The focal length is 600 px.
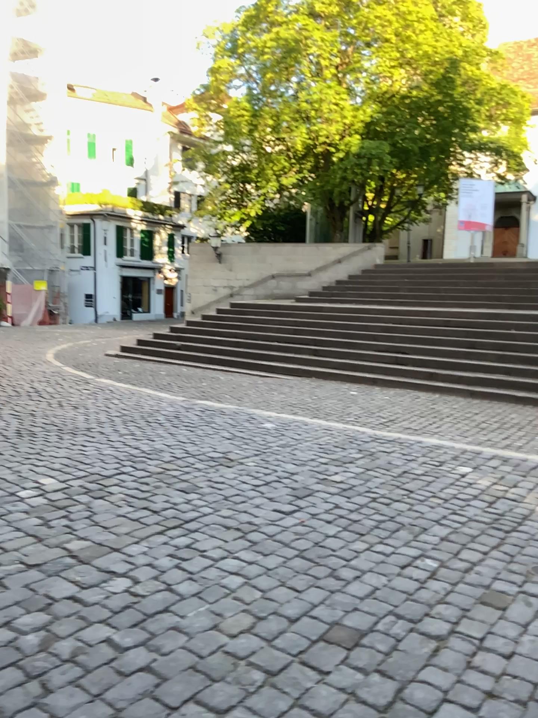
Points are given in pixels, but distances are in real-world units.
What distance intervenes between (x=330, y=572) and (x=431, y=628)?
0.60 meters

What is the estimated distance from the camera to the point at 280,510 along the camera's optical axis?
3.76 m

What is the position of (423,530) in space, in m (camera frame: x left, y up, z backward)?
(-0.91, -1.05, -3.51)

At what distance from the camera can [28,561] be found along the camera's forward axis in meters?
2.89

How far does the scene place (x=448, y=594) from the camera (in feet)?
8.84

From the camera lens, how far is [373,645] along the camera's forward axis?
2246mm

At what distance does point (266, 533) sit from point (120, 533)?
805mm

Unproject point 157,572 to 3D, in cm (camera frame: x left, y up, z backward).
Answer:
(52, -104, -281)

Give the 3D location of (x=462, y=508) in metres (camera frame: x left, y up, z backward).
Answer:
(-1.30, -1.04, -3.97)

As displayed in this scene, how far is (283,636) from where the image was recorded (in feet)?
7.50

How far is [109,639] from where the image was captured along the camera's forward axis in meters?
2.21

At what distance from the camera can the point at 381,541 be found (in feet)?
10.8

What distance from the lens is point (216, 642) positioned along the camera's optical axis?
2.23 m

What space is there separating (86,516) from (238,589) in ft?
4.22

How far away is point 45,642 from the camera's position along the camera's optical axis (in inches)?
85.8
